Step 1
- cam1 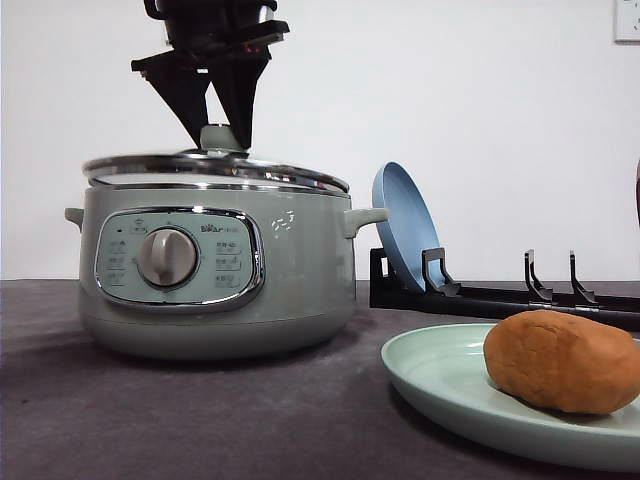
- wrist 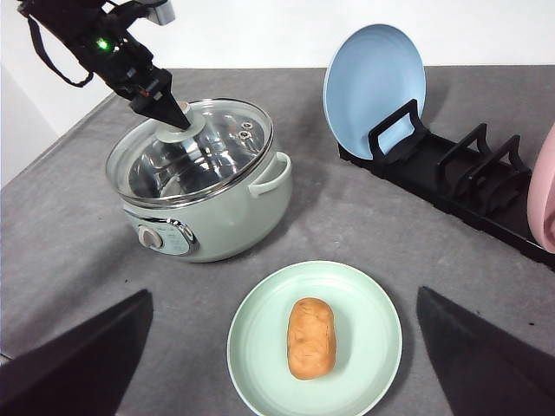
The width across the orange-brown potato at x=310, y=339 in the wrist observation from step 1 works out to 5.1 cm.
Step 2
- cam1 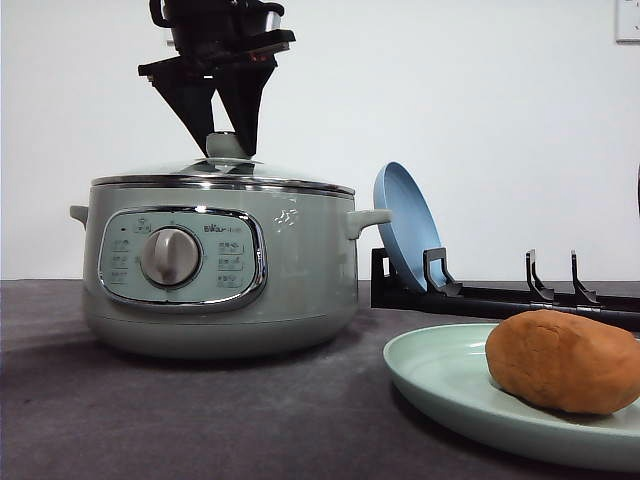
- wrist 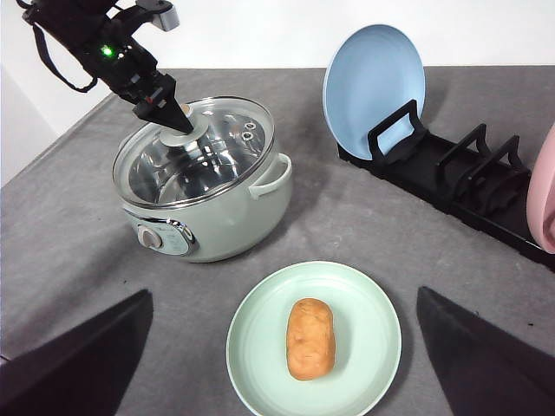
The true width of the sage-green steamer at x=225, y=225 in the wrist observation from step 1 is 21.5 cm.
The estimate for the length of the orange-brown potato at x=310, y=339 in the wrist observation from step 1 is 8.7 cm.
